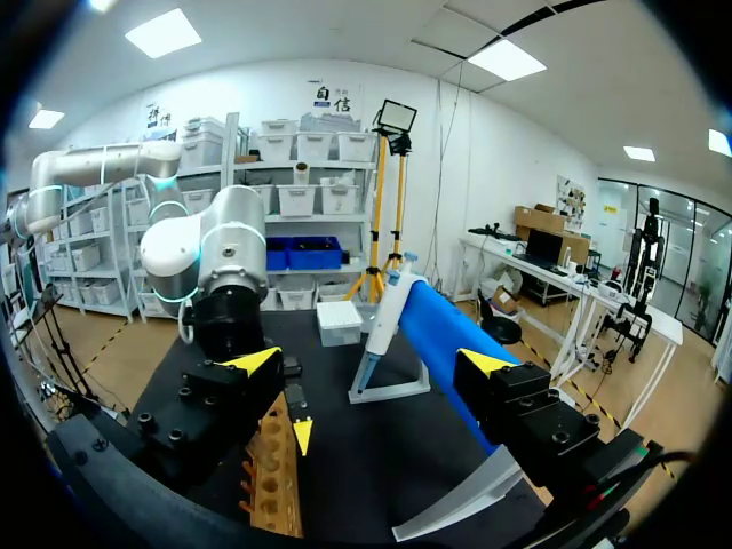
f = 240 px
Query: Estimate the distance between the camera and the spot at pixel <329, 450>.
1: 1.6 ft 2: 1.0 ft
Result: 2
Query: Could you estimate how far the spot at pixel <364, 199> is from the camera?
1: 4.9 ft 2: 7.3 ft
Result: 2
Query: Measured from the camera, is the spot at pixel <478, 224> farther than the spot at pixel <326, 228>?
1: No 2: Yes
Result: 2
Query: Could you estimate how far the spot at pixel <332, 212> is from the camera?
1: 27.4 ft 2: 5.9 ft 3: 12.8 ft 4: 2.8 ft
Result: 2
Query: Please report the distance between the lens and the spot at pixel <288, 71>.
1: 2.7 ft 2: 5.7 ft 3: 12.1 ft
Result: 2
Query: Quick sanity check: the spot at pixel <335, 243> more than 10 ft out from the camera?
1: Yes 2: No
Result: 2
